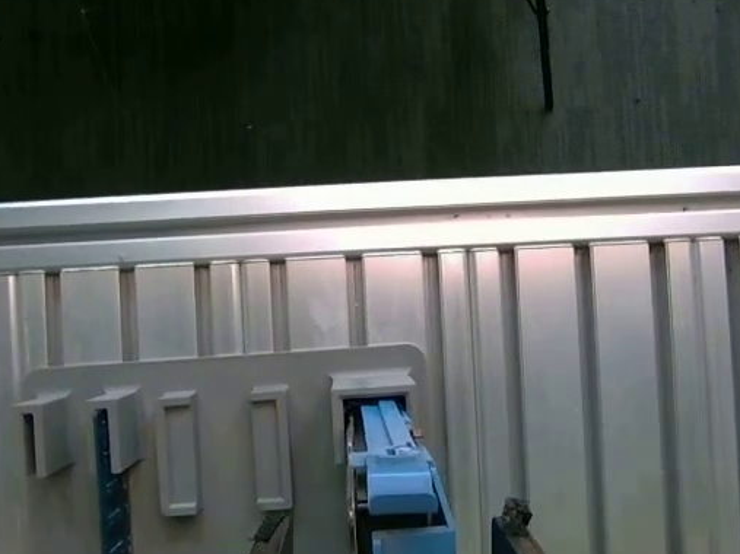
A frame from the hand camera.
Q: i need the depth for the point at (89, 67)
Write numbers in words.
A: one thousand one hundred thirty-two millimetres
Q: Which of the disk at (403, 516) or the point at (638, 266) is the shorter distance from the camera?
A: the disk at (403, 516)
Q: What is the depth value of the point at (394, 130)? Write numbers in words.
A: one thousand one hundred thirty-eight millimetres
